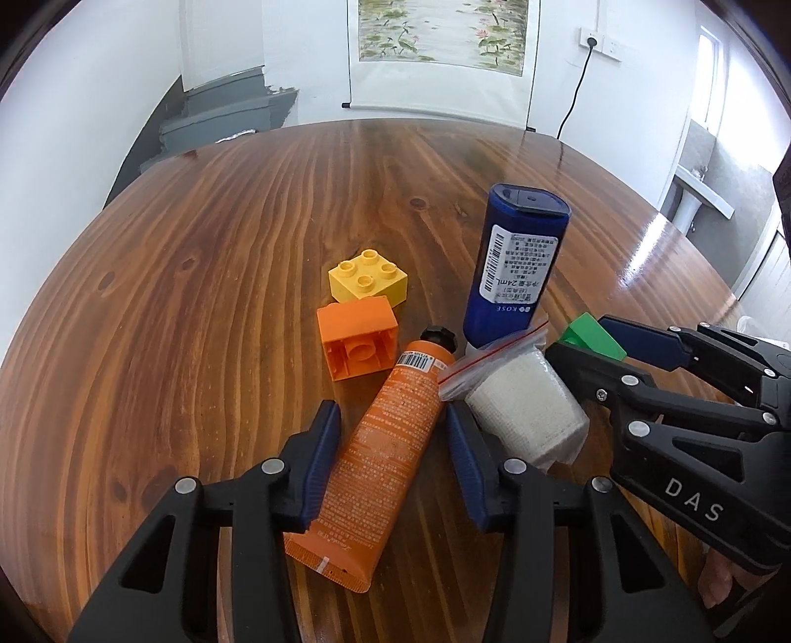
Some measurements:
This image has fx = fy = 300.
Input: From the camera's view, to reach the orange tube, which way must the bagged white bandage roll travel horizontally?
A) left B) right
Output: A
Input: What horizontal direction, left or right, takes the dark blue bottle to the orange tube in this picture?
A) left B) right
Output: A
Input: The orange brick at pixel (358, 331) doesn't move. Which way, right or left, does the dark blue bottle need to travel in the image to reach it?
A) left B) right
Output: A
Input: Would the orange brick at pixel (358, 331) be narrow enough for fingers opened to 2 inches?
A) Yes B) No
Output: A
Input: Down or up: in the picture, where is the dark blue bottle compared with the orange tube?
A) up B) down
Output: A
